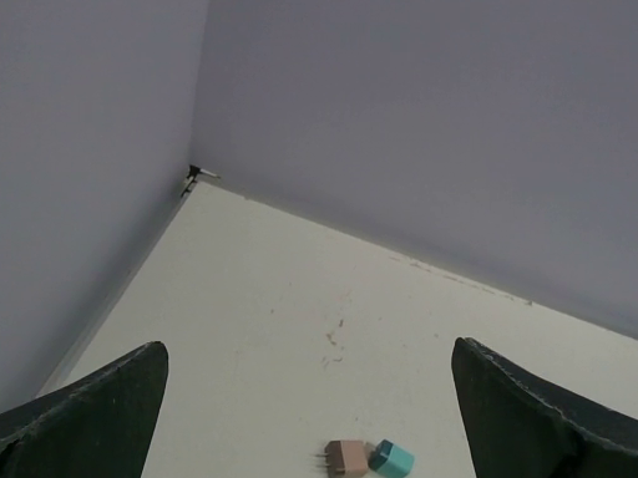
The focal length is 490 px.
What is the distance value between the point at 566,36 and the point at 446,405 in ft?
1.748

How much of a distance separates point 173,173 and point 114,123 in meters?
0.283

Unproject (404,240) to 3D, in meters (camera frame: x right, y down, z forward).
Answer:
(0.164, 0.004, 0.927)

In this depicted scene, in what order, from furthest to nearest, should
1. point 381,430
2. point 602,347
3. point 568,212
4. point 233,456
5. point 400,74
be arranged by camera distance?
1. point 602,347
2. point 568,212
3. point 400,74
4. point 381,430
5. point 233,456

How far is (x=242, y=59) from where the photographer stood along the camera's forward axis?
0.772 m

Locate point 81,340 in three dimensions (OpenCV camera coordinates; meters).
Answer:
(-0.310, 0.133, 0.637)

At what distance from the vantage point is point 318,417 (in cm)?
62.6

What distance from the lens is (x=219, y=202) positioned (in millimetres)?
872

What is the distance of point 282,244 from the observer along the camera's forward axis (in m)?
0.836

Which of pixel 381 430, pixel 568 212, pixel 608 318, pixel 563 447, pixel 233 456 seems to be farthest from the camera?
pixel 608 318

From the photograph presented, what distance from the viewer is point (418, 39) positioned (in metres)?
0.689

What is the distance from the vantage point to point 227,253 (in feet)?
2.593

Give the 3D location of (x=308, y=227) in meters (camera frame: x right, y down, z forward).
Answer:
(-0.019, -0.021, 0.885)

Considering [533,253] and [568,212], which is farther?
[533,253]

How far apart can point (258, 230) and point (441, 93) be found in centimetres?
37.0

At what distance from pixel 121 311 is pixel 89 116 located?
0.275 metres

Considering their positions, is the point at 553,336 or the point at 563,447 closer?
the point at 563,447

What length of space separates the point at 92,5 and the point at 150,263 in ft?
1.242

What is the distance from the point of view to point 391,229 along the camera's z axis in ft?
3.002

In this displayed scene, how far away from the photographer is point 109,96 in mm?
541

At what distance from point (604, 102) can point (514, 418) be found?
0.728m

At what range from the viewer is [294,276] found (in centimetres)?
79.2

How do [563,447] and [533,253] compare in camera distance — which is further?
[533,253]
